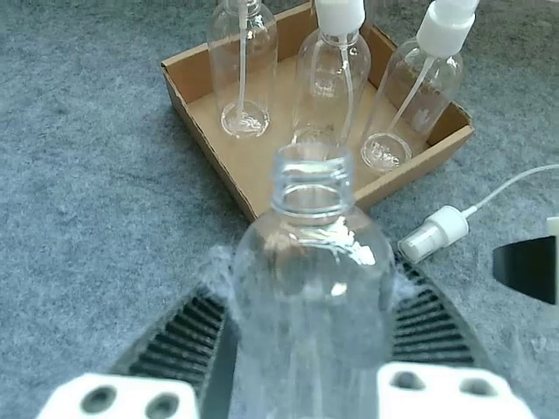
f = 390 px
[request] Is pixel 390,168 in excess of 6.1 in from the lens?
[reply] Yes
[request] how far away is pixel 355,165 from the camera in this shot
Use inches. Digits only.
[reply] 11.3
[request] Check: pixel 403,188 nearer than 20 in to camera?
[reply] Yes
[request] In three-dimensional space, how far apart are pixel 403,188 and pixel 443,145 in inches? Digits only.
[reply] 1.8
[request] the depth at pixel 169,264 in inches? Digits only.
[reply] 9.8
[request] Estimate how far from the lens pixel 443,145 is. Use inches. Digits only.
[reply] 9.8
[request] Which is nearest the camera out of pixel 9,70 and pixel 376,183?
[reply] pixel 376,183
